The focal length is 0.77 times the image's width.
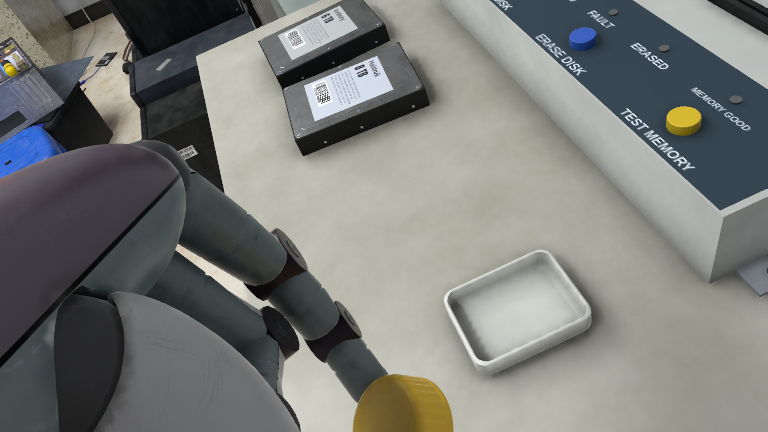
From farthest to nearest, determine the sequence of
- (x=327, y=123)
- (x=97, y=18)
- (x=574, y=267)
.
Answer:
1. (x=97, y=18)
2. (x=327, y=123)
3. (x=574, y=267)

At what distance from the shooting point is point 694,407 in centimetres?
37.4

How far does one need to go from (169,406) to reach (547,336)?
36.5 cm

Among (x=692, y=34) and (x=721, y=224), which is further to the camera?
(x=692, y=34)

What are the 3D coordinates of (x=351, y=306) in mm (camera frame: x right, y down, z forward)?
(-27, 75, 497)

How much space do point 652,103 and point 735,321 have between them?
16.6 cm

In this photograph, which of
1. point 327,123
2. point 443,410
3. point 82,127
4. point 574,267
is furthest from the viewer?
point 82,127

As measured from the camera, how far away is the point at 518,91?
0.613m

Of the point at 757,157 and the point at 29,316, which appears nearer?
the point at 29,316

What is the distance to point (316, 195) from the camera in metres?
0.596

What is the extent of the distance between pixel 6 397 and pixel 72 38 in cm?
355.9

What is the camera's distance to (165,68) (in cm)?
176.0

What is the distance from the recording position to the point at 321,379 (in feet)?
1.511

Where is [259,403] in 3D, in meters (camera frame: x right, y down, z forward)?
(-0.019, 0.028, 0.089)

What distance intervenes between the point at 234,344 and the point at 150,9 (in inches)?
74.39

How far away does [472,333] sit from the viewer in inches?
17.58

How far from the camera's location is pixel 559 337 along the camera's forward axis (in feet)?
1.361

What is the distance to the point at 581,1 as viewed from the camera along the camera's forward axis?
554 millimetres

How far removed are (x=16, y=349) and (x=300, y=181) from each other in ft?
1.820

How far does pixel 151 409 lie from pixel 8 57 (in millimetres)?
2443

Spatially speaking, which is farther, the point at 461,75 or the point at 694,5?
the point at 461,75

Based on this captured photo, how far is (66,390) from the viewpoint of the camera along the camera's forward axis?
7.2 centimetres

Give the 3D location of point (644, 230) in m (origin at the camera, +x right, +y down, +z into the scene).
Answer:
(0.204, 0.011, 0.466)
